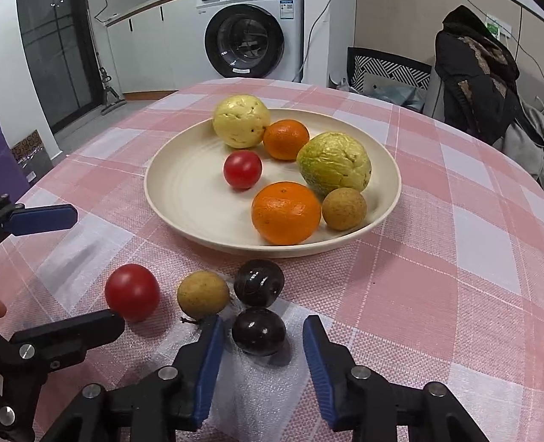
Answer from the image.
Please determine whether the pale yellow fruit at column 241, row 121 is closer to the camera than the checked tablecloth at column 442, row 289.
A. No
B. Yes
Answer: A. No
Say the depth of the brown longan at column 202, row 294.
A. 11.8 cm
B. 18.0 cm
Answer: A. 11.8 cm
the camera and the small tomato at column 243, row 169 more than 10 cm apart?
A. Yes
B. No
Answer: A. Yes
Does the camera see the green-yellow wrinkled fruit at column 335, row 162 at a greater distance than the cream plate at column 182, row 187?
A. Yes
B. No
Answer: B. No
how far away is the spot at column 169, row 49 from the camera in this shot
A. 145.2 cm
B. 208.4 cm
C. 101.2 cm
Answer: A. 145.2 cm
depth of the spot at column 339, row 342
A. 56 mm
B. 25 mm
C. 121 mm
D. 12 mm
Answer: C. 121 mm
